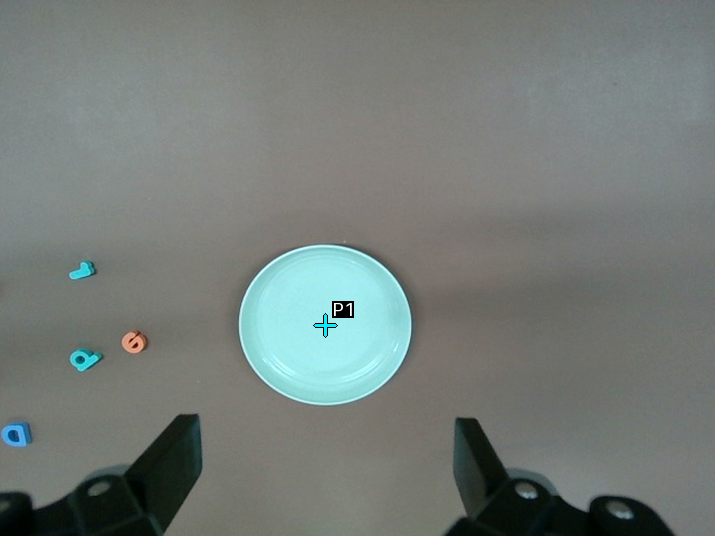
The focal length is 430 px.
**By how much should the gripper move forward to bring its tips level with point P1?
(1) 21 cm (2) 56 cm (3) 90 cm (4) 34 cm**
4

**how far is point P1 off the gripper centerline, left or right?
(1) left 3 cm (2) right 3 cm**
1

